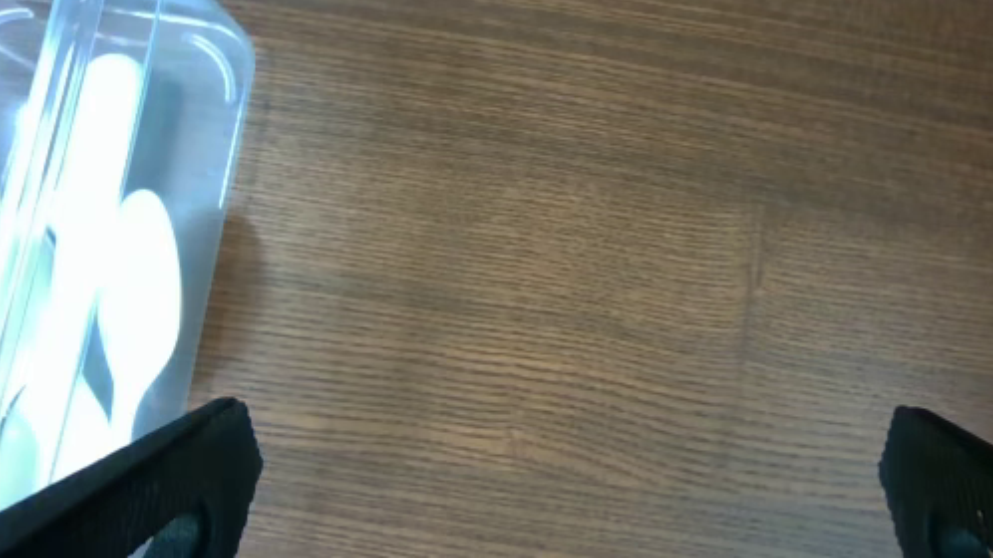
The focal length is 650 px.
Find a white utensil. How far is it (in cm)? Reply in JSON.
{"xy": [142, 278], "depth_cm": 19.8}
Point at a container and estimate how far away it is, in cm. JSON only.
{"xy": [76, 12], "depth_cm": 13.1}
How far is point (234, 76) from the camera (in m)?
0.228
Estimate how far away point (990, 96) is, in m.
0.244
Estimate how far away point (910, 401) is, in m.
0.226
